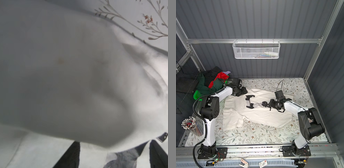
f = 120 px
Q: For this photo, is pixel (52, 152) or pixel (62, 160) closer to the camera? Reply in plain English.
A: Checking pixel (52, 152) against pixel (62, 160), the one with less depth is pixel (62, 160).
Q: Between pixel (28, 153) and pixel (143, 48), how far is it? Roughly is fine. Reply in plain English.
A: distance from pixel (143, 48) to pixel (28, 153) is roughly 15 centimetres
Q: How far into the scene is pixel (157, 59), counting from the camera? Roughly is fine. Reply in plain English.
A: In camera coordinates, pixel (157, 59) has a depth of 13 centimetres.
Q: Depth to pixel (166, 6), please. Roughly is fine. Reply in plain English.
A: In camera coordinates, pixel (166, 6) has a depth of 14 centimetres.
Q: Taking depth into account, what's the distance between pixel (62, 160) and pixel (145, 167)? Roughly is fine. Reply in plain English.
A: The direct distance between pixel (62, 160) and pixel (145, 167) works out to 13 centimetres.
Q: What depth does the camera see pixel (28, 153) at? Roughly is fine. Reply in plain English.
A: The z-distance from the camera to pixel (28, 153) is 12 centimetres.
Q: For this image, determine the depth of pixel (145, 167). Roughly is fine. Reply in plain English.
A: The depth of pixel (145, 167) is 14 centimetres.
Q: Pixel (157, 59) to pixel (52, 152), how far? Roughly is fine. Reply in plain English.
A: The distance from pixel (157, 59) to pixel (52, 152) is 15 centimetres.
